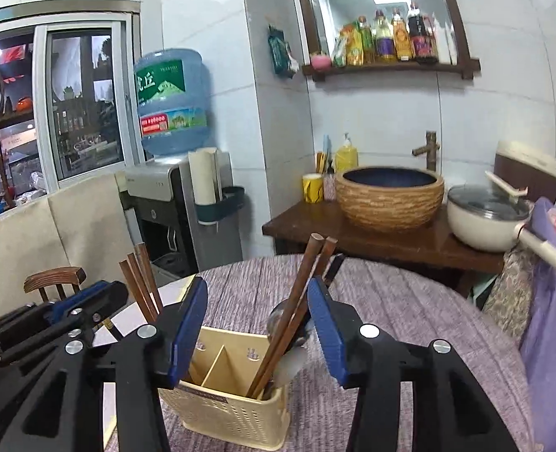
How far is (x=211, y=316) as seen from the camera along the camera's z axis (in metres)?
0.466

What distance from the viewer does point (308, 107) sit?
1.081 meters

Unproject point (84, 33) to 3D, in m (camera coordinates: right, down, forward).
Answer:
(-0.785, -0.799, 0.598)

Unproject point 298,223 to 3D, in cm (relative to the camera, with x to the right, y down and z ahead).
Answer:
(7.1, -0.8, 87.1)

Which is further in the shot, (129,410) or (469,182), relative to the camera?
(469,182)

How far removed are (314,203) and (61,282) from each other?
39.25 inches

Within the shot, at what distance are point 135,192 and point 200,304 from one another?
3.010 feet

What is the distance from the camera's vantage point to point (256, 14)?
69.7cm

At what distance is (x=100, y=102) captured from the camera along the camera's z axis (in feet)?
2.612

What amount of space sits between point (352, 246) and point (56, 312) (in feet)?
2.296

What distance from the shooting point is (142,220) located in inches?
36.51

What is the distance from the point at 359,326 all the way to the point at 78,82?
1.201 m

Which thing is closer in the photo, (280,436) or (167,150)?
(280,436)

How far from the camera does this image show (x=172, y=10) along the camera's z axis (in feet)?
2.578

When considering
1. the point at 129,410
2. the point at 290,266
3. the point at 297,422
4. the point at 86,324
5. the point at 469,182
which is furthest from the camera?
the point at 469,182

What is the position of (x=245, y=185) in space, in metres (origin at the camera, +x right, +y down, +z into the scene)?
(-0.122, -0.151, 0.947)

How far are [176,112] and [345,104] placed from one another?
0.702 m

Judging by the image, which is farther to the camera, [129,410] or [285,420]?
[285,420]

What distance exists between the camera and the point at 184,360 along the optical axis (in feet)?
0.247

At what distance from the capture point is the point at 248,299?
0.510 m

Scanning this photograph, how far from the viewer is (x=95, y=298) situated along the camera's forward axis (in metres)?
0.125

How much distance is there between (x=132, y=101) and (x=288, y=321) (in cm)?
111.0

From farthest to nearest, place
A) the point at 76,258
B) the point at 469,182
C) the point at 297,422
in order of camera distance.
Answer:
the point at 469,182 → the point at 76,258 → the point at 297,422
